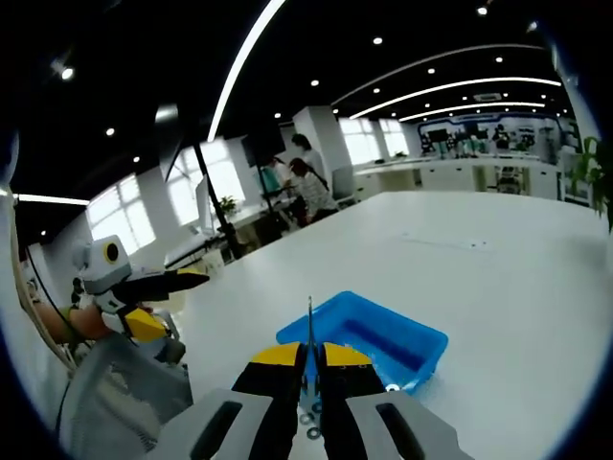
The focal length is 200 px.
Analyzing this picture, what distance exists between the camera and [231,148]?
153.26 inches

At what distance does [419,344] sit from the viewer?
0.575 ft

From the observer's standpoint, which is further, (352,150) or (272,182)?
(352,150)

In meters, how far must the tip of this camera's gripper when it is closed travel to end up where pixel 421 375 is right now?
0.104

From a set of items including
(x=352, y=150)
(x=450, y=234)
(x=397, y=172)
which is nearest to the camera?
(x=450, y=234)

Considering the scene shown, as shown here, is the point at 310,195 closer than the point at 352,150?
Yes

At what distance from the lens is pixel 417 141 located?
5125 mm

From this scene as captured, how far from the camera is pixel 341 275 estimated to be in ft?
1.398

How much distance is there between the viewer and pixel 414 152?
17.167ft

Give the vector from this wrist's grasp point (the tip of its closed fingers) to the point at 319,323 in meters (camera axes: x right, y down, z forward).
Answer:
(0.010, 0.045, 0.138)

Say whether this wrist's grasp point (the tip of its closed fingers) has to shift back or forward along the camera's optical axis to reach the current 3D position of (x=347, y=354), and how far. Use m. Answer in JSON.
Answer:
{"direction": "back", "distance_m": 0.041}

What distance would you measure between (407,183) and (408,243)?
10.592ft

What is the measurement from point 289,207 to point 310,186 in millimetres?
429

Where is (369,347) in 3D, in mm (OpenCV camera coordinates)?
(77, 131, 229)

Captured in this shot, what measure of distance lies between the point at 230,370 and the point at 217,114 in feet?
11.451

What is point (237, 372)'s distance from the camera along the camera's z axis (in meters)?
0.243

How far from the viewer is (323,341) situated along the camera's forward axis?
26.1 cm

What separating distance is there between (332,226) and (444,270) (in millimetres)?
512

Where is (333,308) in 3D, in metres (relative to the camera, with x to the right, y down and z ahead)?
(0.034, 0.087, 0.273)

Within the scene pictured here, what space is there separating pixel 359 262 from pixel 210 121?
406.0cm

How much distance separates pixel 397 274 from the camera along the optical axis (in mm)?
363

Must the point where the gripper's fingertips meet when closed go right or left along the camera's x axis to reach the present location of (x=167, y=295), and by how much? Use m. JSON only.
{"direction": "left", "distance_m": 0.202}

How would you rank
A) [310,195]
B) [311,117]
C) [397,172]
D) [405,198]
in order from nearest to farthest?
1. [405,198]
2. [310,195]
3. [397,172]
4. [311,117]

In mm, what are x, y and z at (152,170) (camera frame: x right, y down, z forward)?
(-3284, -1591, 3071)

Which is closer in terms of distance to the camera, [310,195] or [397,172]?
[310,195]

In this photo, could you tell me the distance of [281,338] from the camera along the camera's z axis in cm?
22.9

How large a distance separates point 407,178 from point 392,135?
326.6cm
